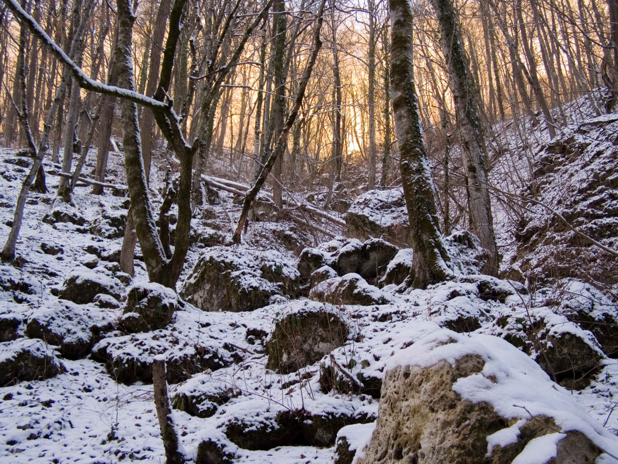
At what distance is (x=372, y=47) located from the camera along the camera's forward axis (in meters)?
16.9

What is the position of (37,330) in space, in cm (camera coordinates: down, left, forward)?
(121, 333, 451)

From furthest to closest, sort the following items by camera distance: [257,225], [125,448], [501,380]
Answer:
[257,225] → [125,448] → [501,380]

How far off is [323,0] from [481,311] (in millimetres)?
6919

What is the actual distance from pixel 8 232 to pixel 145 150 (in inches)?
143

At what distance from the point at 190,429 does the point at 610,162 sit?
9.50 metres

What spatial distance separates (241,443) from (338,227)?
837 cm

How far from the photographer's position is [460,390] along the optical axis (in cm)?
157

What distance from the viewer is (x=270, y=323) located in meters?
5.75

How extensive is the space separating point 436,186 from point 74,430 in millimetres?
8764

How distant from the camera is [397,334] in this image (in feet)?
12.5

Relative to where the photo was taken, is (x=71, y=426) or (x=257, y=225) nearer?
(x=71, y=426)

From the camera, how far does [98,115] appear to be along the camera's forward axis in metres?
13.2

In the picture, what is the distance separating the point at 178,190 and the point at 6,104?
23.9m

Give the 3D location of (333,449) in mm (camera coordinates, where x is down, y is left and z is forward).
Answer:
(1724, -196, 2922)

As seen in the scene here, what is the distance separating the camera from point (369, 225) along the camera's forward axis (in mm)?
9172

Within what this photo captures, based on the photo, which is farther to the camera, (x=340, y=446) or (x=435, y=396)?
(x=340, y=446)

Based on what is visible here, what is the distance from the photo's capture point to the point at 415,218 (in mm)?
5383

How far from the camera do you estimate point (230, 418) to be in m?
3.24

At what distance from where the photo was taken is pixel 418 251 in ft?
17.4

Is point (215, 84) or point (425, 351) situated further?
point (215, 84)

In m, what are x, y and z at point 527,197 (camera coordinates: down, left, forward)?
(-0.24, -1.53, 2.57)

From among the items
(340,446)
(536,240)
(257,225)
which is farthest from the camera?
(257,225)
